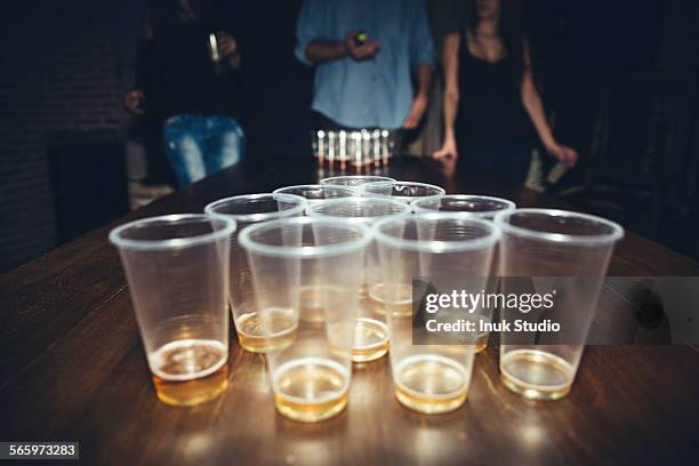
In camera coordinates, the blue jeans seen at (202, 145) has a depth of 248.4 centimetres.
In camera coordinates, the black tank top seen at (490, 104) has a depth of 254.9 centimetres.
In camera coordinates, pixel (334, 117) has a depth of 251.0 centimetres.
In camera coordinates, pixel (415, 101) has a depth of 262.9 centimetres.
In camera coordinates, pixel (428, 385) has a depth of 76.0 centimetres.
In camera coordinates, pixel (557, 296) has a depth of 83.4 centimetres.
